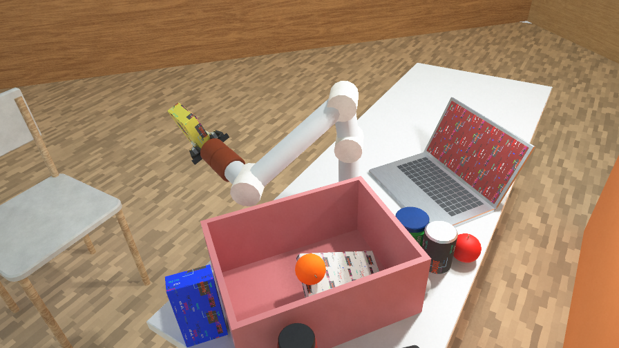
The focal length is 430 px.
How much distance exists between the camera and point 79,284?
1.932 meters

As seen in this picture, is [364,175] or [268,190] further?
[268,190]

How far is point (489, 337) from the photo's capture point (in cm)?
163.5

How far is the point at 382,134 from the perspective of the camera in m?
1.551

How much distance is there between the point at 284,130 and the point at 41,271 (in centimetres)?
159.6

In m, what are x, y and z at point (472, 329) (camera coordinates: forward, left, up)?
(1.667, -0.624, -0.598)

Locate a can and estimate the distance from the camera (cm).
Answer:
(439, 245), 97.4 cm

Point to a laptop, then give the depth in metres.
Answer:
(457, 168), 1.307 metres

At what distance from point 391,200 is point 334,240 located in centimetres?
23.4

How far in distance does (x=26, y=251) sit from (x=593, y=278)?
1.908 metres

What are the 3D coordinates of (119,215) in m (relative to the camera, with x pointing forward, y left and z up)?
(1.666, 0.728, -0.160)

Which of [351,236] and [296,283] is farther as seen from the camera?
[351,236]

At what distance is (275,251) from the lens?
3.584ft

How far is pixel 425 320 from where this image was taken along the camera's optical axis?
0.933m

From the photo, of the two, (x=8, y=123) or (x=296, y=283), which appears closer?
(x=296, y=283)

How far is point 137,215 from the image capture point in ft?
7.508

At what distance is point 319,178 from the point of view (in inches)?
53.43

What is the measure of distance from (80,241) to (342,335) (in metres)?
1.748

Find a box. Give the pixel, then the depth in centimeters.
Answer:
(188, 124), 112.1 centimeters

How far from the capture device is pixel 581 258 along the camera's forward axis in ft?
6.105
